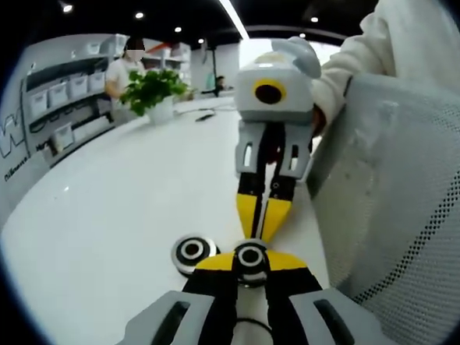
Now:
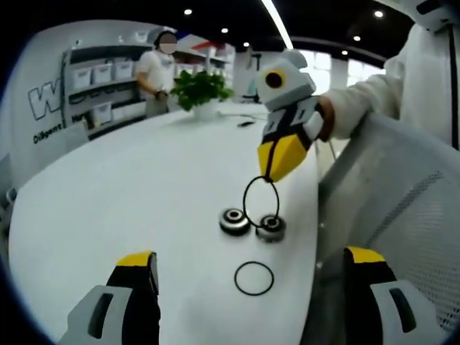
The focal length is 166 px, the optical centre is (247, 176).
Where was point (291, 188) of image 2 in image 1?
hidden
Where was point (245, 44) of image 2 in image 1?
[200, 40]
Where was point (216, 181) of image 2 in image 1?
[169, 195]
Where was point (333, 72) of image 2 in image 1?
hidden
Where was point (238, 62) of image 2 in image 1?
[194, 60]
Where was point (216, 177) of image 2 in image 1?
[169, 188]
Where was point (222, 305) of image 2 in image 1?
out of view
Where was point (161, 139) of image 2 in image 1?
[113, 153]
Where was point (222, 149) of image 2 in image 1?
[178, 150]
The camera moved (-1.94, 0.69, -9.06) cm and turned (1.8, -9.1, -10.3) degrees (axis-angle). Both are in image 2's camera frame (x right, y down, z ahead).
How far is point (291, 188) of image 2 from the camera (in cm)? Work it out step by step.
In image 1: hidden, so can't triangulate
Depth by eye ≈ 32.0 cm
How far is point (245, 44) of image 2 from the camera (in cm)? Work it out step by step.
In image 1: (200, 40)
Lens distortion: too large to triangulate
Depth by eye ≈ 370.3 cm
